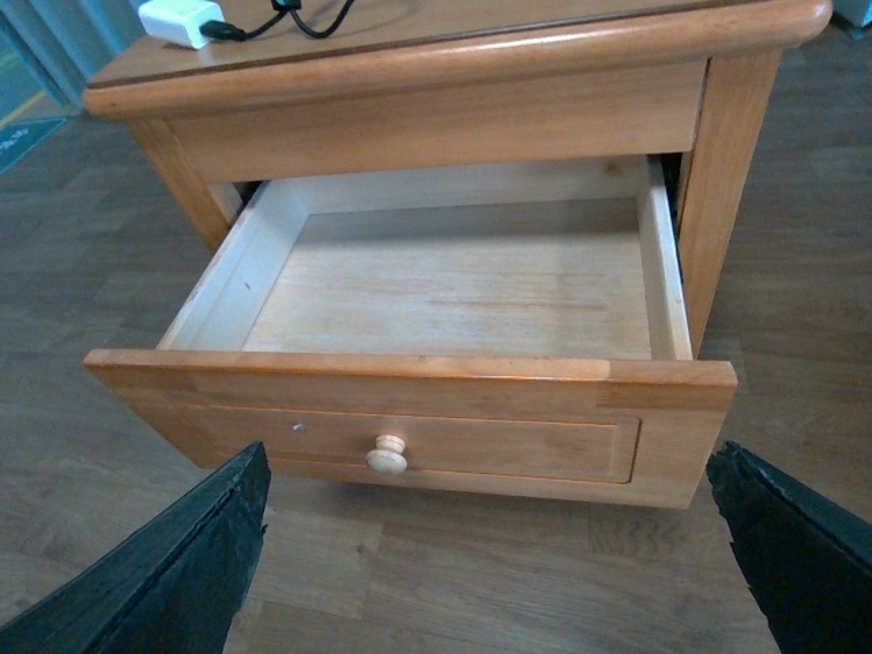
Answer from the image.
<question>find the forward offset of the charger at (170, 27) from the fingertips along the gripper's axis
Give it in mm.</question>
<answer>370</answer>
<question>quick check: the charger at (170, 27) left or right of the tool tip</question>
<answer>left</answer>
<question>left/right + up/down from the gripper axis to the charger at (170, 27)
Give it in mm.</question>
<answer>left by 202 / up by 67</answer>
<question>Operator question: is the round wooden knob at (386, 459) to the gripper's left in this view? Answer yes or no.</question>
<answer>Yes</answer>
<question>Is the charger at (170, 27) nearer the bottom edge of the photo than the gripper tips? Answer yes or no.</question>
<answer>No</answer>
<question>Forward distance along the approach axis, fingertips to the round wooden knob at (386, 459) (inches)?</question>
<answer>6.6</answer>
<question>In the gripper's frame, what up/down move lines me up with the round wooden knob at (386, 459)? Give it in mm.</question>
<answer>down by 159</answer>
